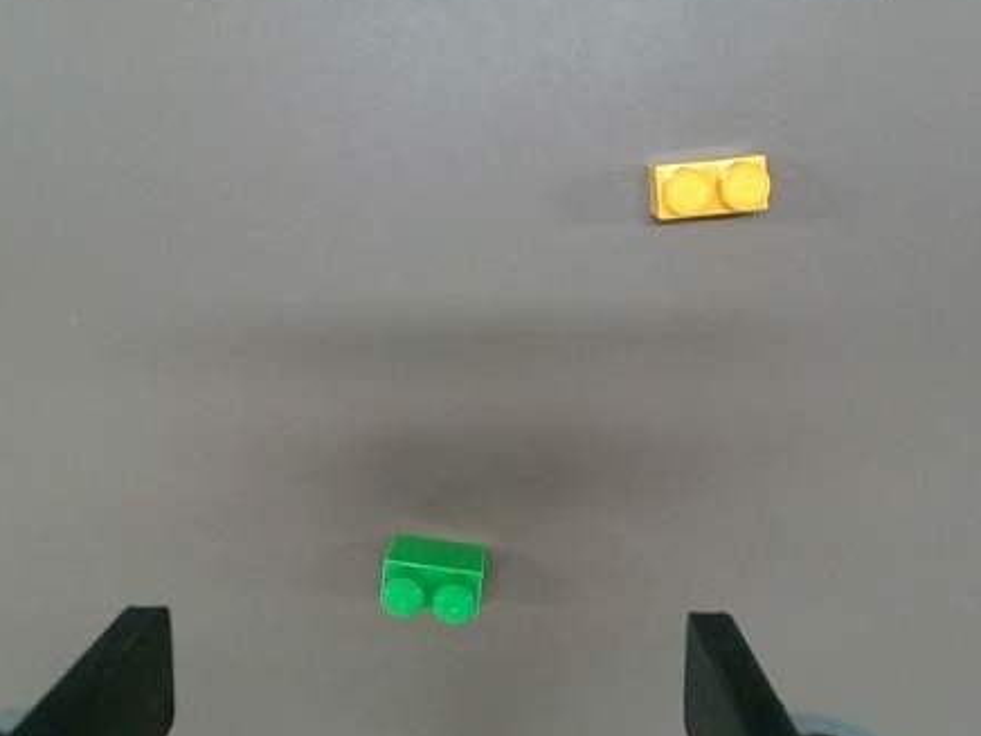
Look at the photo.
The in-plane displacement between the gripper axis and the yellow block amounts to 13.7cm to the right and 9.6cm up.
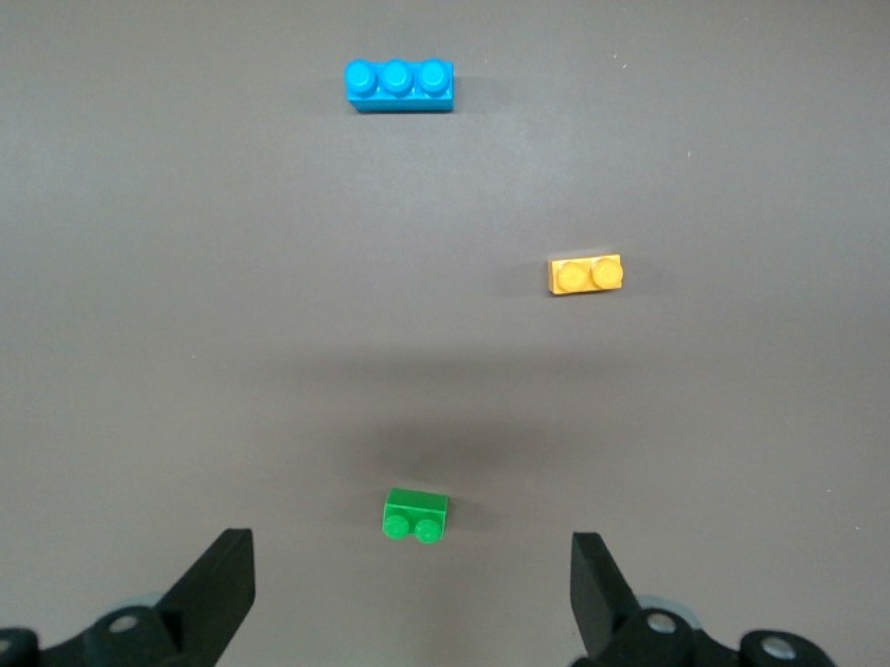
The in-plane displacement between the gripper axis and the yellow block amounts to 12.9cm to the right and 9.2cm up.
